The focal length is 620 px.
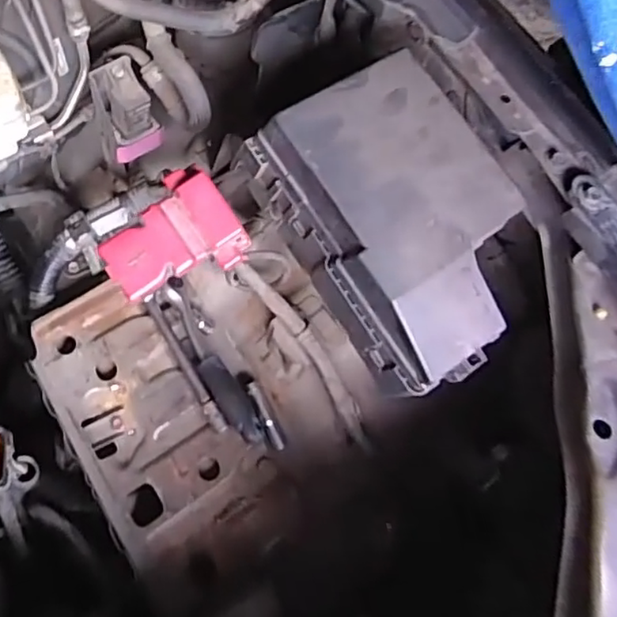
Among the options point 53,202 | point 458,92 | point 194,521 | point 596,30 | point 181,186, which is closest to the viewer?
point 596,30

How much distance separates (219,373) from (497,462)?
0.24 metres

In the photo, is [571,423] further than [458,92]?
No

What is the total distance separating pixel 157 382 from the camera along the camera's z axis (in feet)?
2.00

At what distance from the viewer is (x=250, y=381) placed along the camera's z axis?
0.63 meters

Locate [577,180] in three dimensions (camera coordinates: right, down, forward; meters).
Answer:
(0.183, -0.093, 0.462)

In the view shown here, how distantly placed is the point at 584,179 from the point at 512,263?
130 millimetres

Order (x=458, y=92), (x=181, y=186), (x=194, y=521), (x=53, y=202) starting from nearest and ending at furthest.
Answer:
(x=181, y=186) < (x=458, y=92) < (x=194, y=521) < (x=53, y=202)

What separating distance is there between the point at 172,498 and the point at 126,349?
5.61 inches

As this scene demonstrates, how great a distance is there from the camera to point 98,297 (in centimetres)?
61.9

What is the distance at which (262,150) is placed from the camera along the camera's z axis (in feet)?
1.54

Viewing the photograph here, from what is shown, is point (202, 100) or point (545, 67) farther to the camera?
point (202, 100)

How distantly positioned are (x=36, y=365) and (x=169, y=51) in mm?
330

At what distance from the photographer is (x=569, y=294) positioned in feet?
1.60

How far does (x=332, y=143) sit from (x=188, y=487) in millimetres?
338

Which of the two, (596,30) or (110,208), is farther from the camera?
(110,208)

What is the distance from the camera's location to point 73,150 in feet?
2.30

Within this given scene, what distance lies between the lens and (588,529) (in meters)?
0.43

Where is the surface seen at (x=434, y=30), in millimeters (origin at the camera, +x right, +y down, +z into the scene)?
(97, -217, 472)

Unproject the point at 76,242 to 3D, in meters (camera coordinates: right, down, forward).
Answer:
(-0.230, -0.064, 0.579)

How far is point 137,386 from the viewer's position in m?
0.60

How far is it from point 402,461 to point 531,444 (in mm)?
102

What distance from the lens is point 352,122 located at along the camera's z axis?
449 mm
